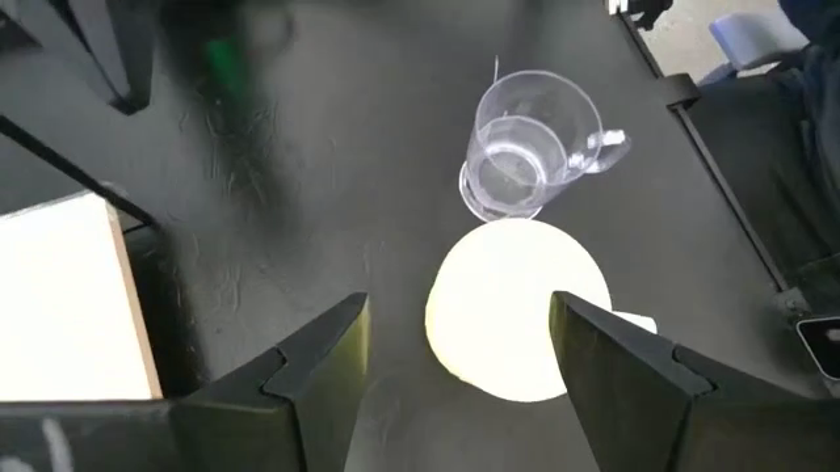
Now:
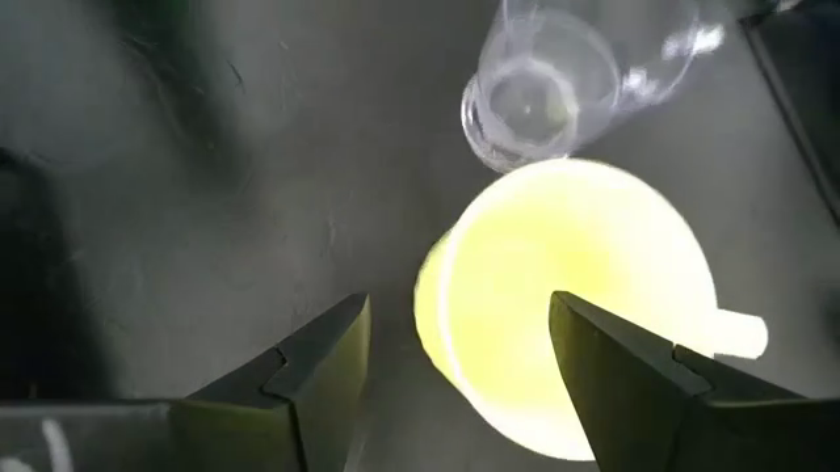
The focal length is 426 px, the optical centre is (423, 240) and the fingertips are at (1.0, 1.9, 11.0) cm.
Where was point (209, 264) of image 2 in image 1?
[281, 290]
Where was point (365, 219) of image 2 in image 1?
[391, 258]
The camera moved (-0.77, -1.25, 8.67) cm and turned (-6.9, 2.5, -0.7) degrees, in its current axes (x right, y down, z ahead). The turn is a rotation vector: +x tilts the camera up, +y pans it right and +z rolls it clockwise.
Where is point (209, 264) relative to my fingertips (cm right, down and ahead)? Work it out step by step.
In image 1: (281, 290)
Lens distortion: small
Without the rotation = (281, 290) rotated by (6.9, -2.5, 0.7) degrees = (261, 237)
Disparity in x = 261 - 209 = 52 px
Pixels from centre = 261 - 423 = -162 px
Depth = (focal length * move right - pixels from centre * move ahead) / disparity = (426 * (-0.77) - (-162) * 8.67) / 52 = (-328.02 - (-1404.54)) / 52 = 1076.52 / 52 = 20.7 cm
Right of the camera = (x - centre x) * depth / focal length = (209 - 423) * 20.7 / 426 = -10.4 cm
Down from the camera = (y - centre y) * depth / focal length = (264 - 240) * 20.7 / 426 = 1.2 cm
From the fingertips = (right, down, depth) - fingertips = (-10.4, 1.2, 20.7) - (1.0, 1.9, 11.0) = (-11.4, -0.7, 9.7) cm
Between the fingers? no
